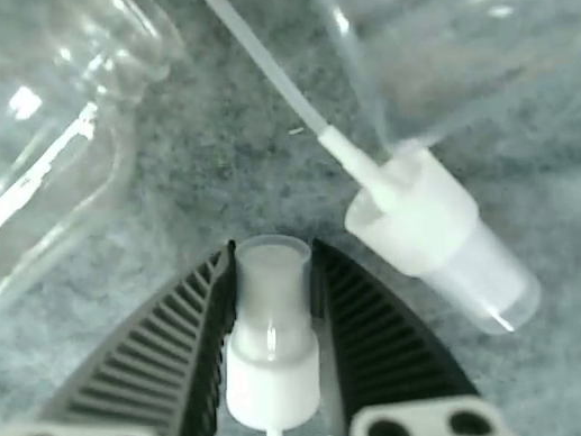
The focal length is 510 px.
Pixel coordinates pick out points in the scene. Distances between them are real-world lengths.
What's the distance between pixel (289,1) and pixel (438,332)? 89 mm
Which of pixel (438,332) and pixel (388,52) is at the front, depth-wise? pixel (388,52)
Which has the lower depth value, pixel (37,373) or pixel (138,151)? pixel (138,151)
